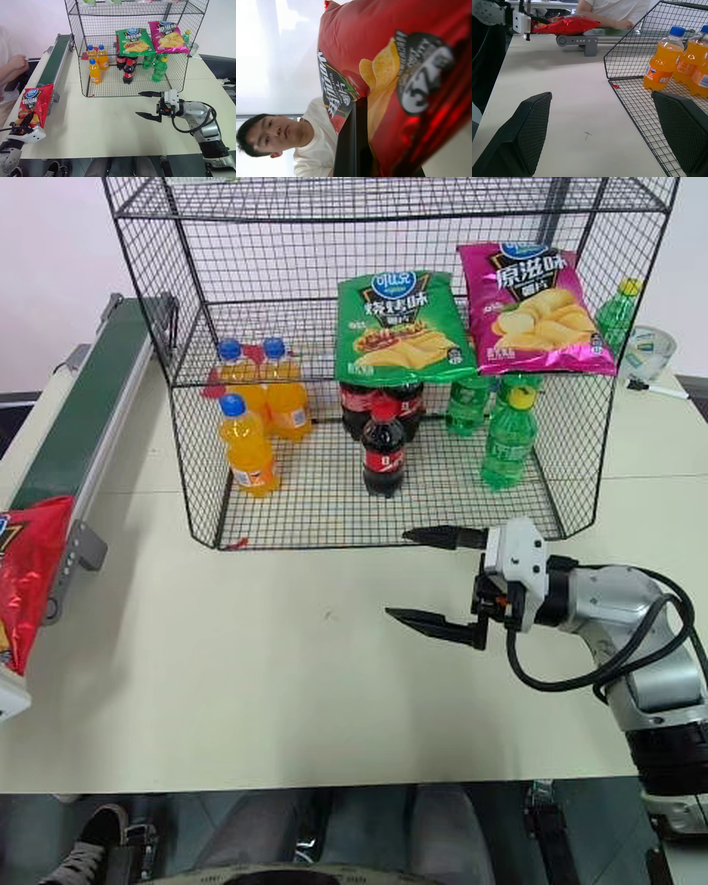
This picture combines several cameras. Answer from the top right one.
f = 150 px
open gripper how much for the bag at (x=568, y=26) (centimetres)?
About 6 cm across.
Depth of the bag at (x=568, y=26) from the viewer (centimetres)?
About 45 cm from the camera.
